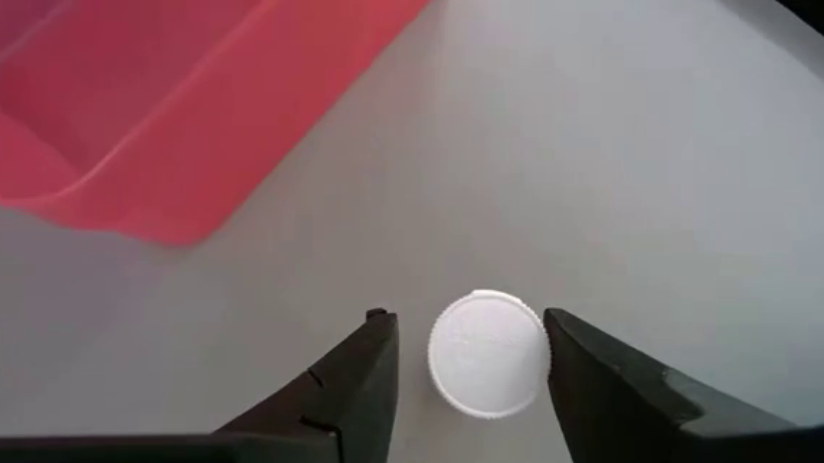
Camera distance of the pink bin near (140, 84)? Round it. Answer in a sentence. Relative to the camera, the pink bin near (140, 84) sits at a depth of 7 inches.
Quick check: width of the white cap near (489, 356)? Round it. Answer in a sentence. Measured across, the white cap near (489, 356) comes to 1 inch.
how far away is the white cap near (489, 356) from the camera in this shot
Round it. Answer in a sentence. Along the camera's viewing axis, the white cap near (489, 356) is 4 inches out.
